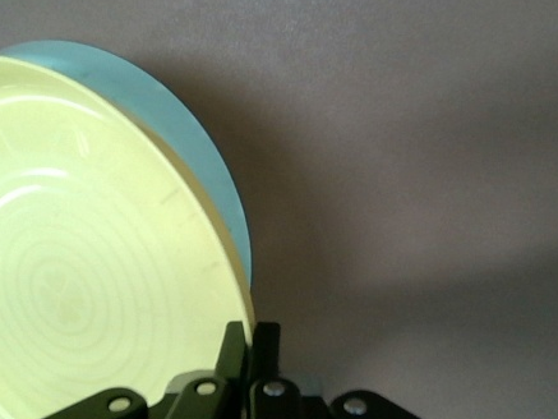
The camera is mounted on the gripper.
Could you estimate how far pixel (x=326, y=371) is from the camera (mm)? 212 millimeters
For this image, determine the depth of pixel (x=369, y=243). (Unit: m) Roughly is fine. 0.19 meters
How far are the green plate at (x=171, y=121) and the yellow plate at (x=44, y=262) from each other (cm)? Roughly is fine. 8 centimeters
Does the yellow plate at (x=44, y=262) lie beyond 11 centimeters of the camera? yes
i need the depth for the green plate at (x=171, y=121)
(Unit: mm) 193 millimeters
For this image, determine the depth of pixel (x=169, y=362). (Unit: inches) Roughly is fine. 8 inches
